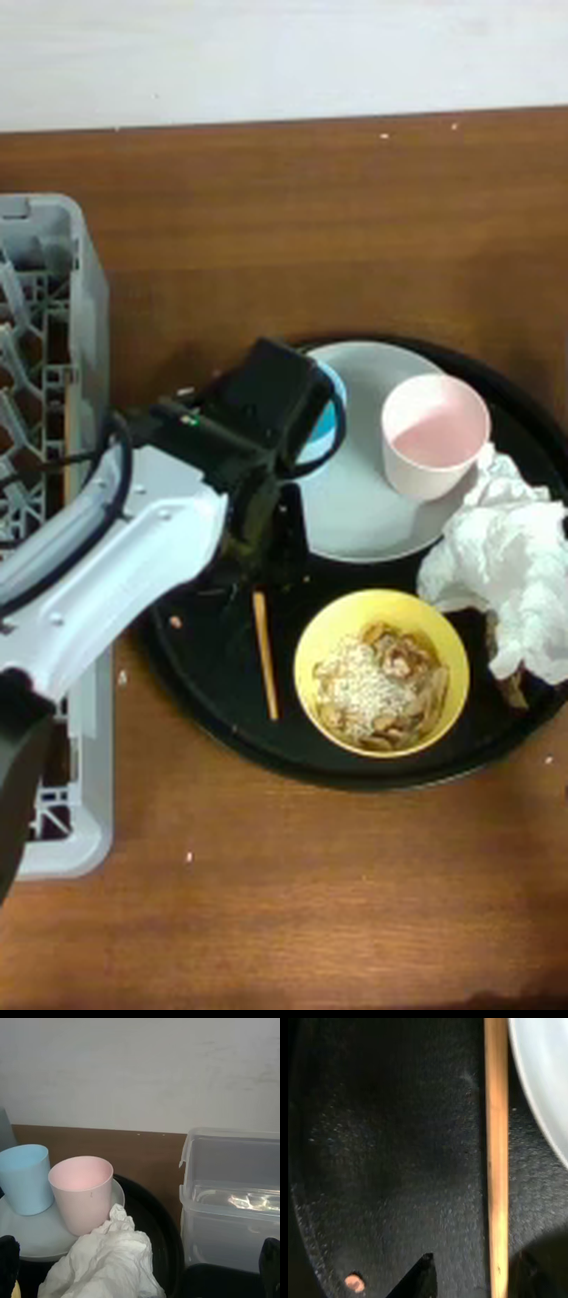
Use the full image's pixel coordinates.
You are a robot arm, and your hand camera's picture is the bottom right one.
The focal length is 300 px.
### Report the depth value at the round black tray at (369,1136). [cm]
12.0 centimeters from the camera.

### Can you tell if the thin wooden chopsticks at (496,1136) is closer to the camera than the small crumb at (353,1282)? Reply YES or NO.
YES

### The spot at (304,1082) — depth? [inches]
Around 4.6 inches.

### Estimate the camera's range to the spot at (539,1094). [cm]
Close to 9.1 centimeters.

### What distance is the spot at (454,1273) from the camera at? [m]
I'd say 0.132 meters.

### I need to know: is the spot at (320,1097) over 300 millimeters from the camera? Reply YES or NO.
NO

